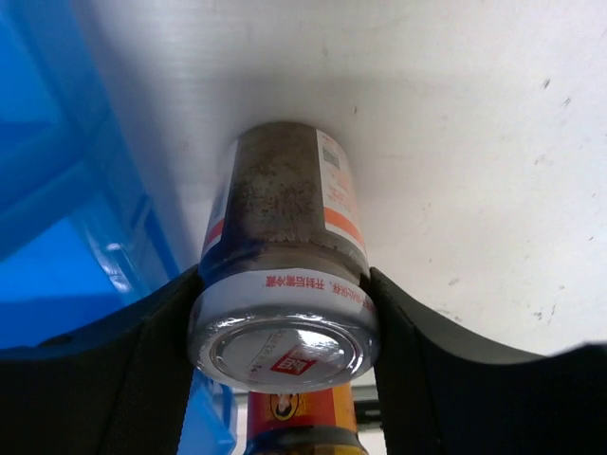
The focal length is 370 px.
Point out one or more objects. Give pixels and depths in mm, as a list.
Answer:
- short condiment bottle (284, 247): 112 mm
- blue three-compartment bin (67, 209): 108 mm

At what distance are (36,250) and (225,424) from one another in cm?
18.8

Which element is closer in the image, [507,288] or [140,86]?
[140,86]

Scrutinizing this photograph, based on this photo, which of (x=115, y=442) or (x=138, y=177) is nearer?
(x=115, y=442)

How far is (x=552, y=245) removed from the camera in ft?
0.780

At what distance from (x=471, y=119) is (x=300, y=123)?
0.255 feet

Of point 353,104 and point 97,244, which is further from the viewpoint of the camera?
point 353,104

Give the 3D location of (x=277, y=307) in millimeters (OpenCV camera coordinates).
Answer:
(-7, 20, 101)

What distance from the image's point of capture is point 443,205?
0.673 ft

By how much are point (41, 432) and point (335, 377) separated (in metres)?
0.090

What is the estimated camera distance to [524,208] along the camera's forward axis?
0.691 ft

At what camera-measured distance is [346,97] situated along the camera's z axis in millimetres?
155

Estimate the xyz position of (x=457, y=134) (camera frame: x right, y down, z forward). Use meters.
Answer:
(0.072, -0.046, 0.172)

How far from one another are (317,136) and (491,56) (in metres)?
0.076

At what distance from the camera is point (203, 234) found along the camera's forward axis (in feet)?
0.689

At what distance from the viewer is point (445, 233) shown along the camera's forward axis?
0.223 m

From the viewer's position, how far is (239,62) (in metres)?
0.142

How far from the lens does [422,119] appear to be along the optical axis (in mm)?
165
